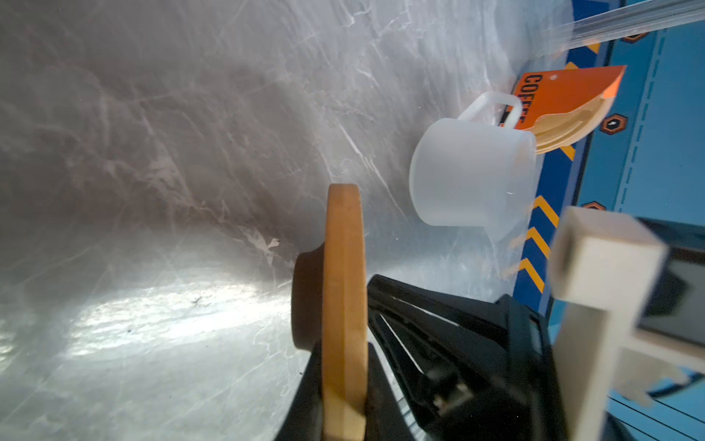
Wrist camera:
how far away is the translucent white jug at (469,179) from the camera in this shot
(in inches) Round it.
Maybe 8 inches.
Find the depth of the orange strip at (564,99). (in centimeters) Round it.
It's roughly 34 centimeters from the lens.
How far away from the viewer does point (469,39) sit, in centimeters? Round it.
Its depth is about 28 centimeters.
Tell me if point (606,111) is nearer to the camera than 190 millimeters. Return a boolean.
false
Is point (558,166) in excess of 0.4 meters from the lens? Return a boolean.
true
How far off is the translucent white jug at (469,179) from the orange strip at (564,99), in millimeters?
About 271 millimeters, straight-line.
